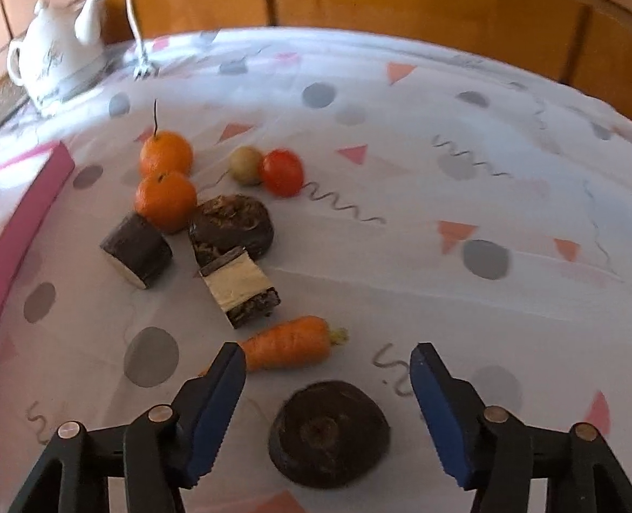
Depth check: is pixel 339,15 in front of pixel 404,490 from the camera's point of view? Answer: No
Please tell me the depth of pixel 239,199 as seen from the camera. I need it in centimeters. Just the number. Answer: 17.6
Relative to the camera, is pixel 355,42 nearer than pixel 483,390? Answer: No
distance from camera to pixel 574,380 (centimeters)? Just the number. Answer: 12.5
Estimate the true distance between pixel 404,490 and pixel 483,390. I need it in centimeters. Just the number. Answer: 5.9
Give the depth of pixel 239,377 relative to the camera. I need it in centimeters. Just the number. Answer: 10.8
How far do you reckon pixel 355,42 is from pixel 339,15 (centimeters)? Just the number. Answer: 5.0
